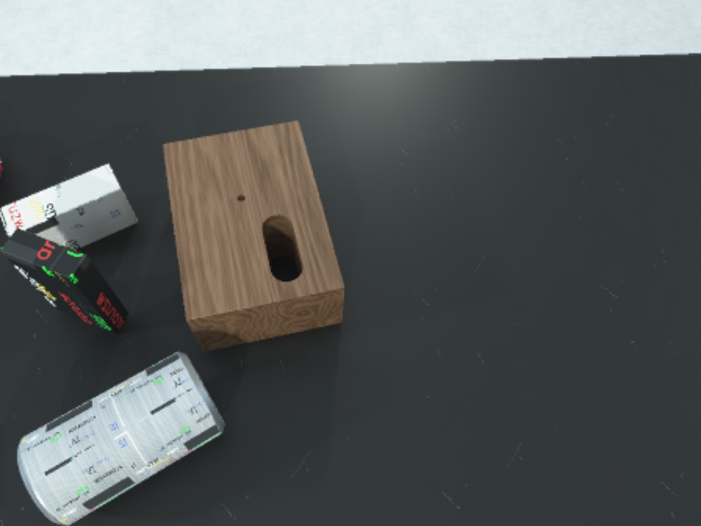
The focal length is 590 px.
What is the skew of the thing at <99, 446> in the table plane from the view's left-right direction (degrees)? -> approximately 33 degrees
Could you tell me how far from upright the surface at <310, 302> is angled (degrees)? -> approximately 1 degree
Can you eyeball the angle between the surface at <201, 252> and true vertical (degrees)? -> approximately 90 degrees
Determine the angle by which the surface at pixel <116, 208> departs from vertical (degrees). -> approximately 0 degrees
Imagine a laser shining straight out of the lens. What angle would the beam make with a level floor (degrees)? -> approximately 61 degrees
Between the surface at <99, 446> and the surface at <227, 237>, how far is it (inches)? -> approximately 7 in
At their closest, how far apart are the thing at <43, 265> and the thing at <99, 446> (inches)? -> approximately 2 in
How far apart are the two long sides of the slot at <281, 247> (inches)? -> approximately 1 in
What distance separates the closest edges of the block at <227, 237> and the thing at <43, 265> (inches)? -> approximately 2 in
